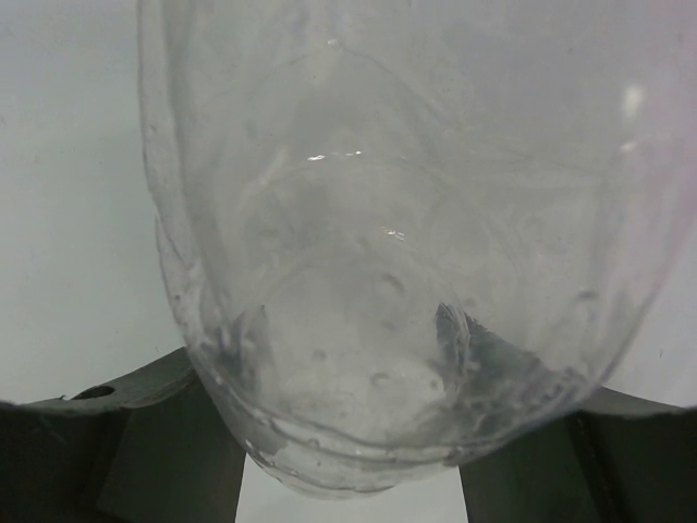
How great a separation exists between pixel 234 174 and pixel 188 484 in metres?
0.188

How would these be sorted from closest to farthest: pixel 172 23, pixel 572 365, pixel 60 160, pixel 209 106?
pixel 60 160, pixel 172 23, pixel 209 106, pixel 572 365

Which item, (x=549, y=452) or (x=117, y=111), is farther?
(x=117, y=111)

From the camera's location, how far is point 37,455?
0.047m

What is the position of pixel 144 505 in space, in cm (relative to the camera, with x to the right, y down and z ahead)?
(-3.4, 4.0, 6.9)

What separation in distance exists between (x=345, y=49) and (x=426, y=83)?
0.214 feet

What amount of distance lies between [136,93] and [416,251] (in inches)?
7.24

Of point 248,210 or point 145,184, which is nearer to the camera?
point 145,184

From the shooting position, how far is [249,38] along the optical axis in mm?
242

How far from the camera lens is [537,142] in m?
0.369

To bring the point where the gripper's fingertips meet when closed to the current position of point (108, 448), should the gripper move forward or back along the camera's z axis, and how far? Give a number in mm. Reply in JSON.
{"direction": "back", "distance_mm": 95}

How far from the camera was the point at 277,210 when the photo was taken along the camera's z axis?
9.81 inches

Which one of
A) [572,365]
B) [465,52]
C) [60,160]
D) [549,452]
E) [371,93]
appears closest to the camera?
[549,452]

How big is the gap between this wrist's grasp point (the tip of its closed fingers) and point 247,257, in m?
0.106

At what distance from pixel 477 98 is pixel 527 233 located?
116 millimetres

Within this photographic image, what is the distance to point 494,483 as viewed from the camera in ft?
0.295

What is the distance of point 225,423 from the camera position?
0.105 meters

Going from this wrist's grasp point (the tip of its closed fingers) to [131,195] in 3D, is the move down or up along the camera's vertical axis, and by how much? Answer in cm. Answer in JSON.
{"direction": "up", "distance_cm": 4.8}

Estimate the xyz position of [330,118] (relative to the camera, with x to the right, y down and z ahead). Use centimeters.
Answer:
(-1.5, -9.2, 26.9)

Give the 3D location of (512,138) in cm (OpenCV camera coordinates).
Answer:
(13.1, -10.4, 35.0)

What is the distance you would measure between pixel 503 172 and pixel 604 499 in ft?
1.037

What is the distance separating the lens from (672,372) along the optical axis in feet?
1.582

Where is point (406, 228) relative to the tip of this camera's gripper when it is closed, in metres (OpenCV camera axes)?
(0.037, -0.041, 0.137)

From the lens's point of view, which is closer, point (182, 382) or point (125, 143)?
point (182, 382)

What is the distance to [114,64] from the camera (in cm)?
18.6

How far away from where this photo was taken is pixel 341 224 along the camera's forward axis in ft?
0.867

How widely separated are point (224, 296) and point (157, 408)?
16.2cm
